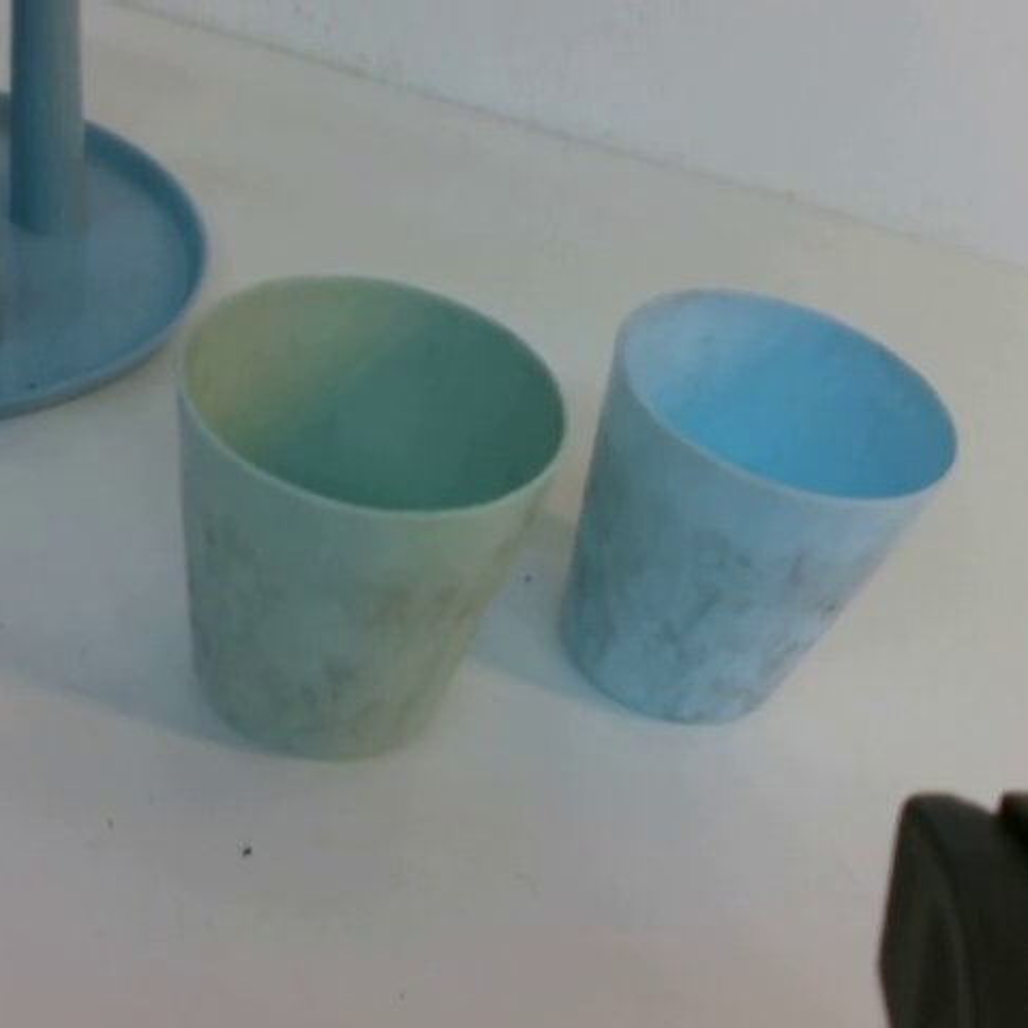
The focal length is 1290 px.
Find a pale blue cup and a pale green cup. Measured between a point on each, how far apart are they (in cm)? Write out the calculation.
Pale blue cup: at (754, 504), depth: about 26.2 cm
Pale green cup: at (363, 515), depth: about 22.7 cm
Gap across the image: about 7.6 cm
Depth gap = 26.2 - 22.7 = 3.5 cm
Distance = sqrt(gap across the image^2 + depth gap^2) = sqrt(7.6^2 + 3.5^2) = 8.4 cm
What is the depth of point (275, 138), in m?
0.502
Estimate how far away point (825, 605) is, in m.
0.292
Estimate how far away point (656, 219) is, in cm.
52.5
